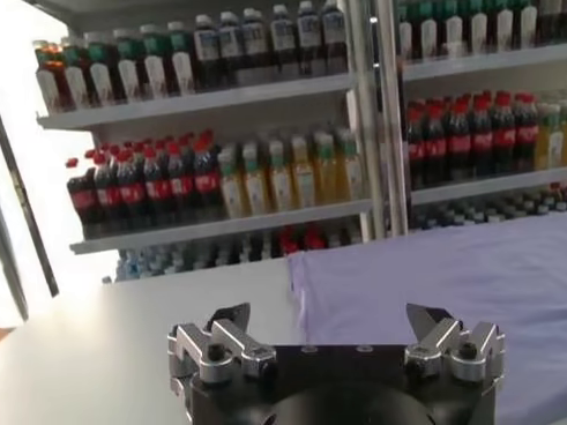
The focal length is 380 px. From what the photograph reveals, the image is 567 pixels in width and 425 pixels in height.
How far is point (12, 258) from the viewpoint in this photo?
6.026 ft

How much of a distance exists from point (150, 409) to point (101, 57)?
1.009m

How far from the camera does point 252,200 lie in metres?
1.124

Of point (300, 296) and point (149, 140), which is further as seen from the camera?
point (149, 140)

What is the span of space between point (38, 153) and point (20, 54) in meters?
0.396

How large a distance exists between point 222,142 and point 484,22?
0.908 m

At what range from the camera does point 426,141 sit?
110.4 centimetres

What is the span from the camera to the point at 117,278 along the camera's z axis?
1284 mm

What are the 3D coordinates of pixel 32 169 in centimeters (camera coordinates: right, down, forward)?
(-109.1, -18.8, 172.0)

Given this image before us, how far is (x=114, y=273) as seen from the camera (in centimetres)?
131.7

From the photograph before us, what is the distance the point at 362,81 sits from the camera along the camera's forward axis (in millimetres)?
1043

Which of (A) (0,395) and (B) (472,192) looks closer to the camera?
(A) (0,395)

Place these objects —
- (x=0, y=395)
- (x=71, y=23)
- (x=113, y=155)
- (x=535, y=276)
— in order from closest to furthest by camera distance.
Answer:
1. (x=0, y=395)
2. (x=535, y=276)
3. (x=113, y=155)
4. (x=71, y=23)

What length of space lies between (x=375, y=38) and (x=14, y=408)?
960mm

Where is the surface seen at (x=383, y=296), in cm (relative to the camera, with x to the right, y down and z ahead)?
(12.0, 9.9, 44.5)

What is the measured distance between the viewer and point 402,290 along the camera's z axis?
45.2 cm

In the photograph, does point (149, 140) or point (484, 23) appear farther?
point (149, 140)

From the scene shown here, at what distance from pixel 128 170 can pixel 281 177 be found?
431 mm

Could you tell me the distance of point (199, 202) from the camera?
3.718ft

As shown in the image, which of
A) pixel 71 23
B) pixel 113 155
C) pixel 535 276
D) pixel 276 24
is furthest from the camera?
pixel 71 23

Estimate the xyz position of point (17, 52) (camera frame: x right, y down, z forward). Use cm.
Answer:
(-107.9, -65.0, 161.5)

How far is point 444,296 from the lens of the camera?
0.424m

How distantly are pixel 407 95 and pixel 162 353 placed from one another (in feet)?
4.140
